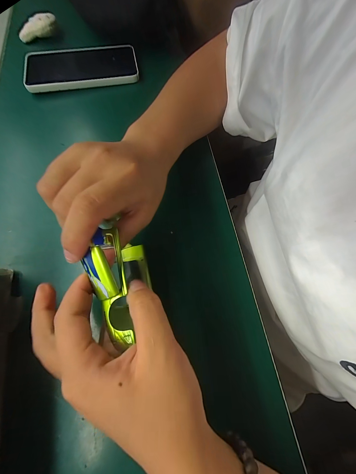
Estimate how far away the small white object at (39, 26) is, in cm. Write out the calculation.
Endpoints: (18, 33), (56, 23)
True size ≈ 6.7 cm
Size in pixels = √((56 - 18)² + (33 - 23)²) = 39 px
Focal length ≈ 210 px
Depth = focal length · true size / size in pixels = 210 · 6.7 / 39 = 36.1 cm
